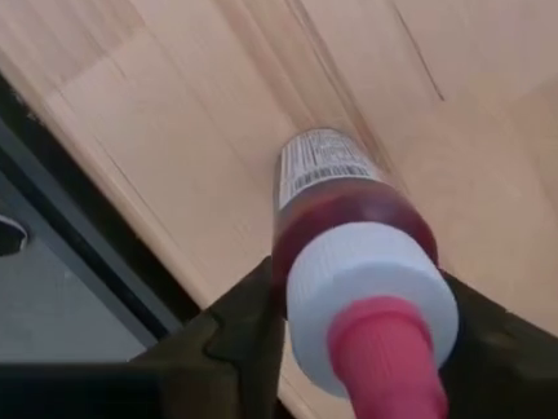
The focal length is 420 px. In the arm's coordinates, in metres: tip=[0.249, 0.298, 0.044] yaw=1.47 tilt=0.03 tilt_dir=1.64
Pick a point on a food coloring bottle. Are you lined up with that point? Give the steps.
Food coloring bottle: pixel (345, 215)
Spot straight below the gripper: (336, 199)
Gap right in the image ≈ -0.006 m (as if seen from straight overhead; perspective puts the point's pixel right of the landing spot)
Gap up in the image ≈ 0.025 m (as if seen from straight overhead; perspective puts the point's pixel below the landing spot)
Image right, in the arm's axes = (cos(yaw), sin(yaw)) = (cos(1.47), sin(1.47)) = (0.101, 0.995)
Image up, in the arm's axes = (-sin(yaw), cos(yaw)) = (-0.995, 0.101)
Move = gap right × image right + gap up × image up = -0.006 × (0.101, 0.995) + 0.025 × (-0.995, 0.101) = (-0.025, -0.003) m
Target = tip + move = (0.249, 0.298) + (-0.025, -0.003) = (0.224, 0.295) m
Distance to move = √((-0.025)² + (-0.003)²) = 0.025 m
Lined up (within 0.02 m)? 0.025 ≥ 0.02, so no
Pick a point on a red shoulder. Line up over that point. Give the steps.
Red shoulder: pixel (284, 264)
Spot straight below the gripper: (336, 199)
Gap right in the image ≈ -0.017 m
Gap up in the image ≈ 0.015 m (as if seen from straight overhead; perspective puts the point's pixel below the landing spot)
Image right, in the arm's axes = (cos(yaw), sin(yaw)) = (cos(1.47), sin(1.47)) = (0.101, 0.995)
Image up, in the arm's axes = (-sin(yaw), cos(yaw)) = (-0.995, 0.101)
Move = gap right × image right + gap up × image up = -0.017 × (0.101, 0.995) + 0.015 × (-0.995, 0.101) = (-0.017, -0.015) m
Target = tip + move = (0.249, 0.298) + (-0.017, -0.015) = (0.232, 0.283) m
Distance to move = √((-0.017)² + (-0.015)²) = 0.023 m
Lined up before the move (within 0.02 m)? 0.023 ≥ 0.02, so no
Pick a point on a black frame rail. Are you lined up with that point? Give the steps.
Black frame rail: pixel (54, 215)
Spot straight below the gripper: (336, 199)
Gap right in the image ≈ -0.108 m
Gap up in the image ≈ -0.005 m
Image right, in the arm's axes = (cos(yaw), sin(yaw)) = (cos(1.47), sin(1.47)) = (0.101, 0.995)
Image up, in the arm's axes = (-sin(yaw), cos(yaw)) = (-0.995, 0.101)
Move = gap right × image right + gap up × image up = -0.108 × (0.101, 0.995) + (-0.005) × (-0.995, 0.101) = (-0.006, -0.108) m
Target = tip + move = (0.249, 0.298) + (-0.006, -0.108) = (0.243, 0.190) m
Distance to move = √((-0.006)² + (-0.108)²) = 0.108 m
Lined up (within 0.02 m)? 0.108 ≥ 0.02, so no
